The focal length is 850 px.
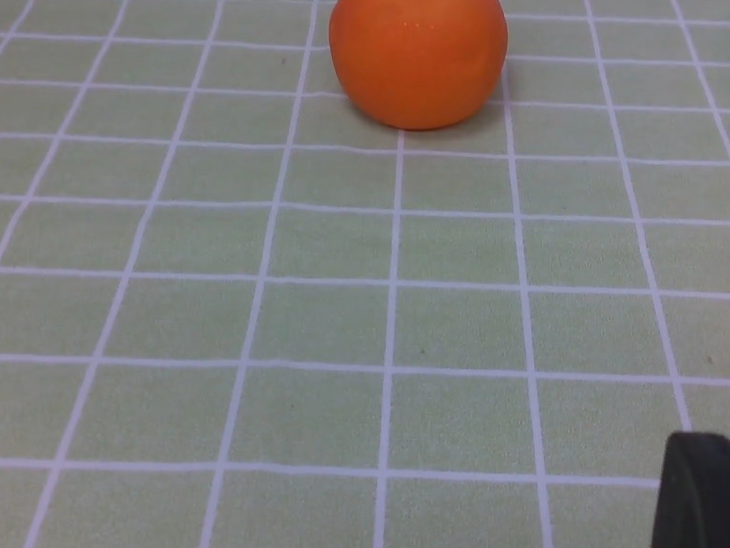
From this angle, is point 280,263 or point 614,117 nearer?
point 280,263

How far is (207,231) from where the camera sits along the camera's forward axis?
327 millimetres

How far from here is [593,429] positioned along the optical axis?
25.7 centimetres

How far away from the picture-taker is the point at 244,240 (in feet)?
1.059

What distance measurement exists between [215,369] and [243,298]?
3.3 centimetres

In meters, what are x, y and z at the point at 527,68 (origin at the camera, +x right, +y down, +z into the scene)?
(0.080, -0.101, 0.419)

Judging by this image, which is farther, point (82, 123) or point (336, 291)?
point (82, 123)

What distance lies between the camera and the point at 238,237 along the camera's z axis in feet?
1.065

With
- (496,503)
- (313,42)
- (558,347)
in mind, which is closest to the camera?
(496,503)

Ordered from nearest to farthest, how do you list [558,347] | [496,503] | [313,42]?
[496,503] → [558,347] → [313,42]

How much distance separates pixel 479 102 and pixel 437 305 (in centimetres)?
10.2

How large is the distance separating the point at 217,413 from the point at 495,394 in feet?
0.283

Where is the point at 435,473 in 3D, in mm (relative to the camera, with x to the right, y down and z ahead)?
(20, 58, 246)

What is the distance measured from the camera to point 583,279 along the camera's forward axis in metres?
0.305

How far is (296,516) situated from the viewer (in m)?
0.236

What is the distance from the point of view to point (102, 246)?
0.321m

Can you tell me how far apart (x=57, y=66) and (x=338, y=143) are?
0.489 feet

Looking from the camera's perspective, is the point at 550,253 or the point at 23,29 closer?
the point at 550,253

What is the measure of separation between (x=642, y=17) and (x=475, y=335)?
25.9cm

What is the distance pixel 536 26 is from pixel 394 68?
0.154 meters

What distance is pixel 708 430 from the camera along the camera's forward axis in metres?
0.256

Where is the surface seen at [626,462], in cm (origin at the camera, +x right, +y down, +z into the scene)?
(7.7, 5.6, 24.8)

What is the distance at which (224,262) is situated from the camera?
0.314 metres
